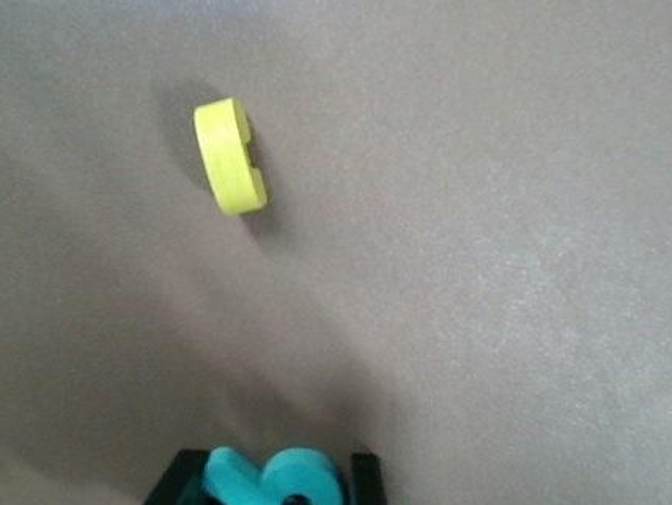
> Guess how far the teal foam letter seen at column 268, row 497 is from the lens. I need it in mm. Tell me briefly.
140 millimeters.
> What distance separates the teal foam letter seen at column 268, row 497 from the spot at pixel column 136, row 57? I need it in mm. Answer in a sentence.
It's about 105 millimeters.
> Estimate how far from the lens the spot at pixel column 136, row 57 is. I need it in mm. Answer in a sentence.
Its depth is about 136 millimeters.
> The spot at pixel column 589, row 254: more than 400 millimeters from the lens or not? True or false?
false
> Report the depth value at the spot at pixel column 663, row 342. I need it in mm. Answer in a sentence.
Its depth is about 150 millimeters.
